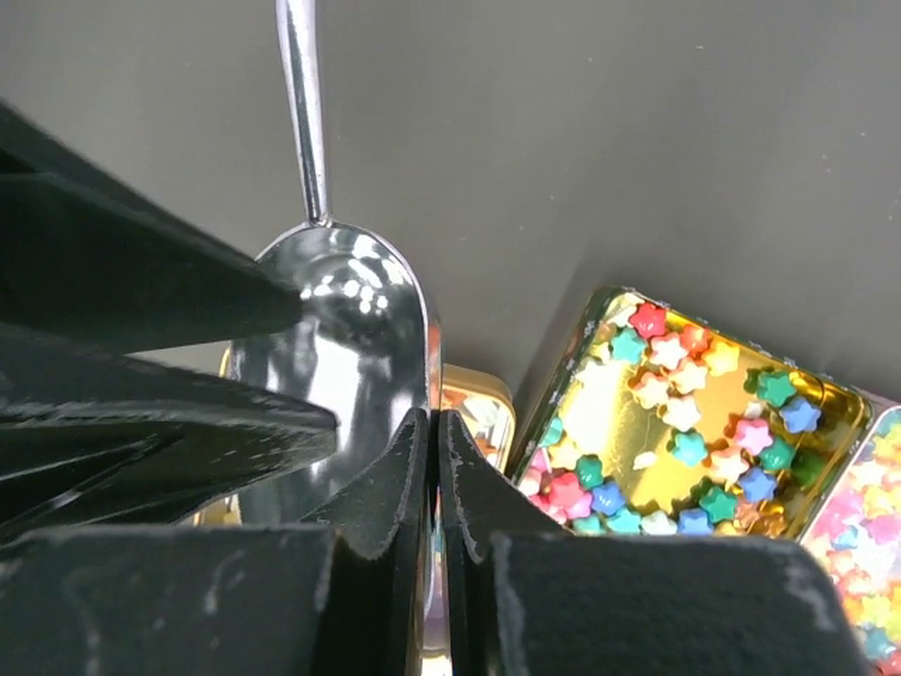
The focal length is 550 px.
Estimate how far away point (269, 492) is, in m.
0.14
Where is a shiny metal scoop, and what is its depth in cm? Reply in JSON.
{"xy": [361, 355], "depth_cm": 14.8}
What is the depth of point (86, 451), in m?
0.09
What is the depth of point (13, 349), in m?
0.08
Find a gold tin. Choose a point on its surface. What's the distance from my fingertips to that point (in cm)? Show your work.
Where the fingertips would meet: pixel (436, 417), depth ≈ 14.9 cm
Gold tin: pixel (668, 428), depth ≈ 37.1 cm
Ahead = object depth − fingertip depth = 37.1 − 14.9 = 22.2 cm
Right of the fingertips ≈ 15.1 cm
Down from the fingertips ≈ 3.8 cm
Straight-line distance = √(ahead² + right² + down²) = √(22.2² + 15.1² + 3.8²) = 27.1 cm
